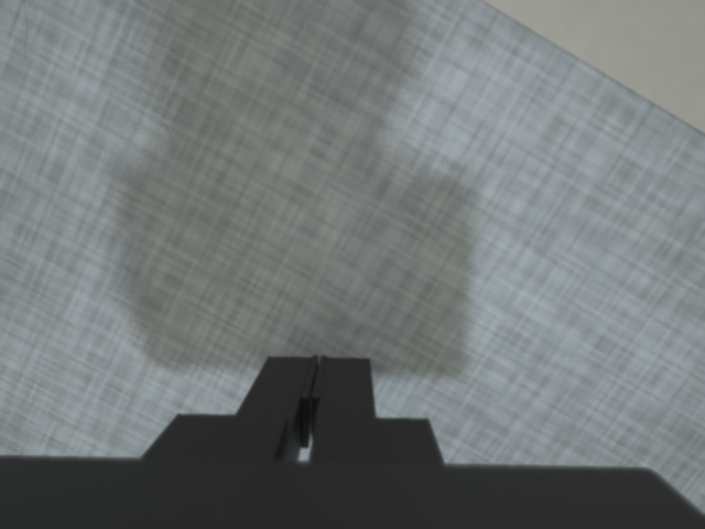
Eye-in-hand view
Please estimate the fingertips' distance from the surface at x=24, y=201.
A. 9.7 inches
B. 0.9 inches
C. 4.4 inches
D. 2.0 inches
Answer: C
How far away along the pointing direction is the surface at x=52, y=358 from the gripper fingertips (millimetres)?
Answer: 7 millimetres.
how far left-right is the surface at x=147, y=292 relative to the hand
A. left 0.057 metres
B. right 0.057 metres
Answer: A
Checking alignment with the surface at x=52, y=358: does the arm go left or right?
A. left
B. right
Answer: A
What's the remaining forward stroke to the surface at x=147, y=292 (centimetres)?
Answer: 0.6 centimetres.
